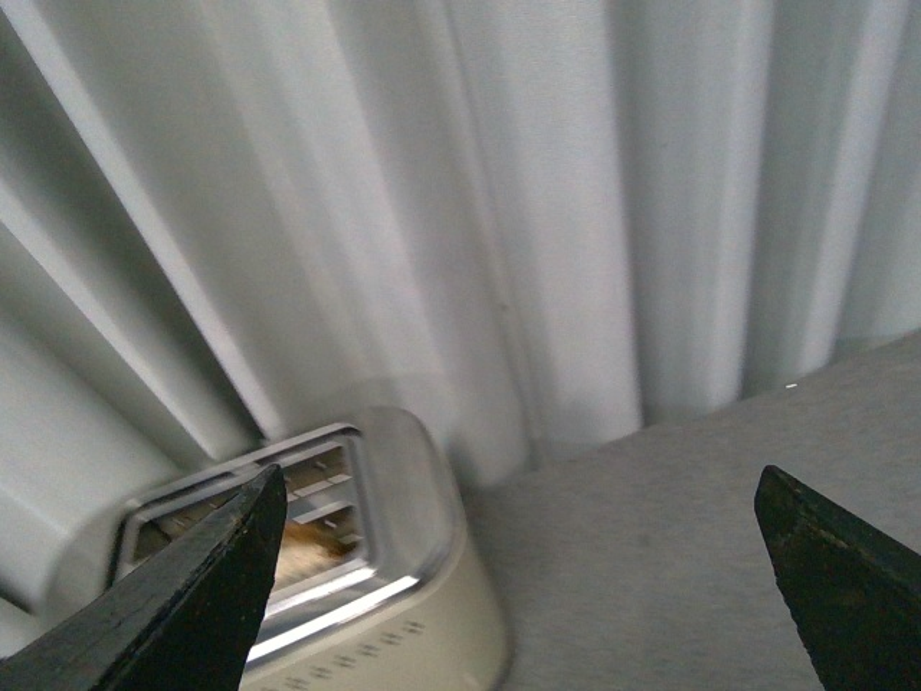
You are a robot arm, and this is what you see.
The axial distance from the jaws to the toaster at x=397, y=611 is 0.11 m.
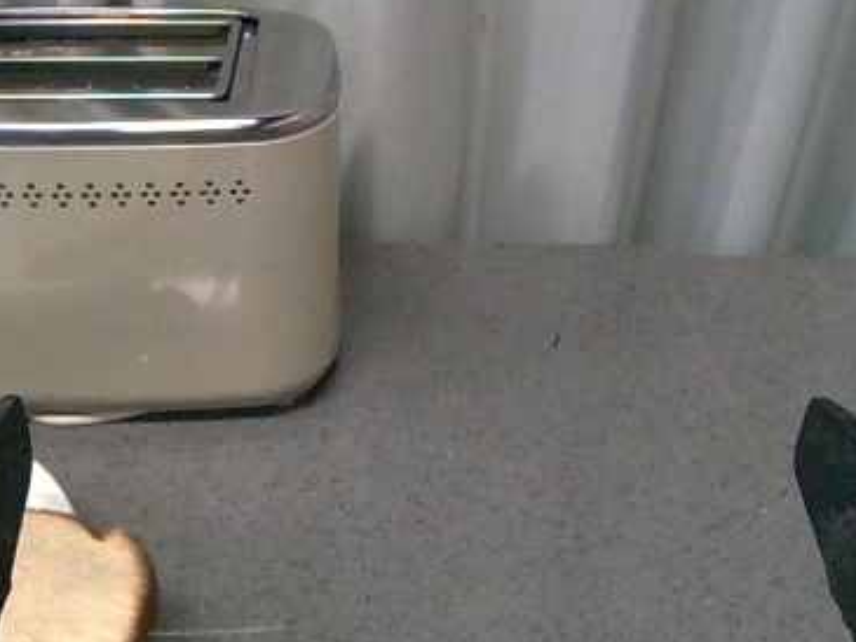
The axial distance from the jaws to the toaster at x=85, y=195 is 0.29 m.
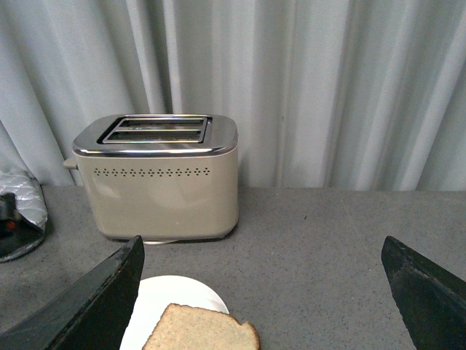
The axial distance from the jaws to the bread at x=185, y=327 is 0.14 m.
